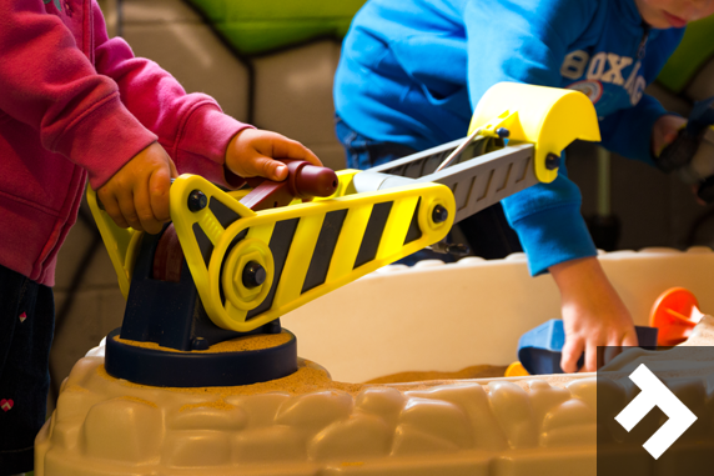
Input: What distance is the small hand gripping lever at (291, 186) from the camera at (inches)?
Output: 31.5 in
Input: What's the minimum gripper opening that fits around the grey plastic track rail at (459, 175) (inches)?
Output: 3.0 in
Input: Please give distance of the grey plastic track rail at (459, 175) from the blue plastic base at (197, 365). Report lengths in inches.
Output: 11.9 in
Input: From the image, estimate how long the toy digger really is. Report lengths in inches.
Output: 17.1 in
